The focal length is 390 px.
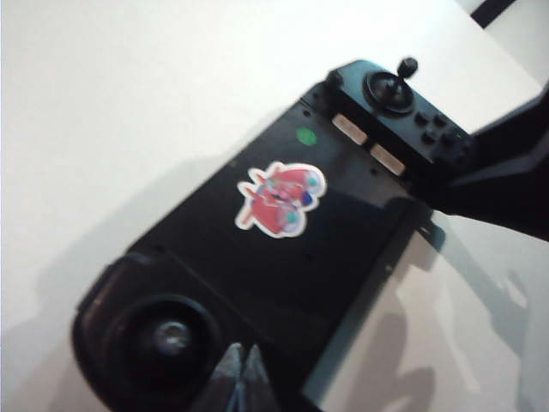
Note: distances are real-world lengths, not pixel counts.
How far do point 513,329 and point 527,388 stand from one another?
0.033 meters

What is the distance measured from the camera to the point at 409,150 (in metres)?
0.204

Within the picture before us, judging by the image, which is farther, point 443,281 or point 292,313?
point 443,281

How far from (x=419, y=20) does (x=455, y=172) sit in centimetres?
19.5

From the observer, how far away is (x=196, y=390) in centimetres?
11.8

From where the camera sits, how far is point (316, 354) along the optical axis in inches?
5.67

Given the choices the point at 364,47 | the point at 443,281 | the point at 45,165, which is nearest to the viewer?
the point at 45,165

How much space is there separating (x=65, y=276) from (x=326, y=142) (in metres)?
0.130

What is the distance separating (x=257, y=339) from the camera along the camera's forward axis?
0.135m

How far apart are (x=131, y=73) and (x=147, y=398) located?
15.4 centimetres

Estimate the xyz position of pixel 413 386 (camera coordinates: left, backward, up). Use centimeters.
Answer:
(-6.6, -19.5, -8.9)

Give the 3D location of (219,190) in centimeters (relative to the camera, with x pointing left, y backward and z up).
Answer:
(2.6, -16.3, 0.7)

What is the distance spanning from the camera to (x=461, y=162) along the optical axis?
21.0 centimetres

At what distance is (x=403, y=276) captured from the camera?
0.220m

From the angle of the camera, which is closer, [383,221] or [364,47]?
[383,221]

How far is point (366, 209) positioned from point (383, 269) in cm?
4.8

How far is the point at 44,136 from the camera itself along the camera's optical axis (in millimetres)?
168

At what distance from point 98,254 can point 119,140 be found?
0.055m

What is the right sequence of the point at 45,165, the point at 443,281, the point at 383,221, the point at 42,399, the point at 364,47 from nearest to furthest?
the point at 42,399 < the point at 45,165 < the point at 383,221 < the point at 443,281 < the point at 364,47

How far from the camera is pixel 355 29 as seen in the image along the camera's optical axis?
0.293 m

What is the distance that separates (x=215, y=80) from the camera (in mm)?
219

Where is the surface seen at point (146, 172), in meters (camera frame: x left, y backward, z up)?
(0.063, -0.181, 0.016)
